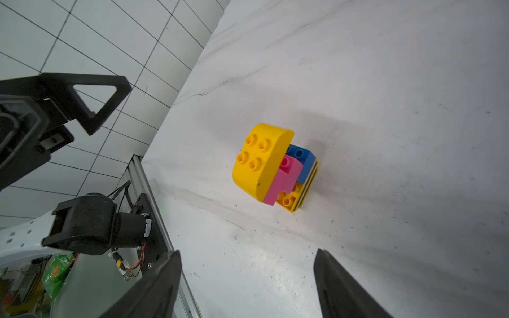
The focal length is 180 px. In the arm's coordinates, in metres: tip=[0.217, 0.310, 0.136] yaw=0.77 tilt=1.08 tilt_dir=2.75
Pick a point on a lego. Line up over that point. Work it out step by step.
Lego: pixel (260, 157)
Where the gripper would land: (319, 260)
Error right in the picture ≈ -0.007 m
Error up in the picture ≈ 0.072 m
Picture right, in the arm's axes = (cos(yaw), sin(yaw)) = (cos(0.77), sin(0.77)) = (0.718, 0.696)
Picture up, in the arm's axes = (-sin(yaw), cos(yaw)) = (-0.696, 0.718)
Move = error right × picture right + error up × picture up = -0.007 × (0.718, 0.696) + 0.072 × (-0.696, 0.718) = (-0.055, 0.047) m
Goal = tip + move = (0.217, 0.310) + (-0.055, 0.047) = (0.162, 0.357) m
Distance to move = √((-0.055)² + 0.047²) = 0.072 m
Lined up to begin with (within 0.02 m)? 0.072 ≥ 0.02, so no
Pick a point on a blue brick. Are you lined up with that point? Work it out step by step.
Blue brick: pixel (301, 154)
Where the gripper would land: (319, 260)
Error right in the picture ≈ 0.011 m (measured in the arm's xy plane; from this camera angle, the point appears left of the landing spot)
Error up in the picture ≈ 0.092 m
Picture right, in the arm's axes = (cos(yaw), sin(yaw)) = (cos(0.77), sin(0.77)) = (0.718, 0.696)
Picture up, in the arm's axes = (-sin(yaw), cos(yaw)) = (-0.696, 0.718)
Move = error right × picture right + error up × picture up = 0.011 × (0.718, 0.696) + 0.092 × (-0.696, 0.718) = (-0.056, 0.074) m
Goal = tip + move = (0.217, 0.310) + (-0.056, 0.074) = (0.161, 0.384) m
Distance to move = √((-0.056)² + 0.074²) = 0.093 m
Lined up (within 0.02 m)? 0.093 ≥ 0.02, so no
